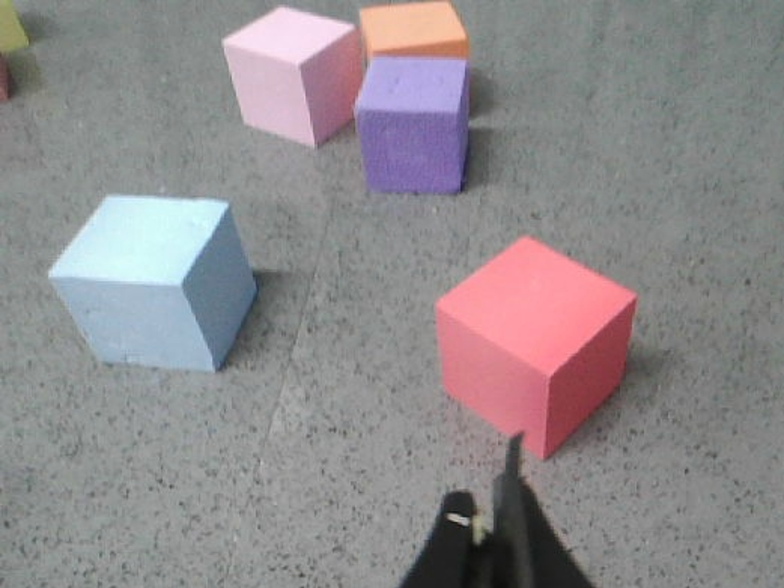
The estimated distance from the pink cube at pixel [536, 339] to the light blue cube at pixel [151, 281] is 17 cm.
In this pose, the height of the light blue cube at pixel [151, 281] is 6 cm.
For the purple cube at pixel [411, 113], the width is 6 cm.
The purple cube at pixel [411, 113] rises 6 cm from the countertop.
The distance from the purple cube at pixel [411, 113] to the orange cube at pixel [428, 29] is 10 cm.
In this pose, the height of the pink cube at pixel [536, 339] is 6 cm.
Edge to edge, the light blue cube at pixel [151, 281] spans 9 cm.
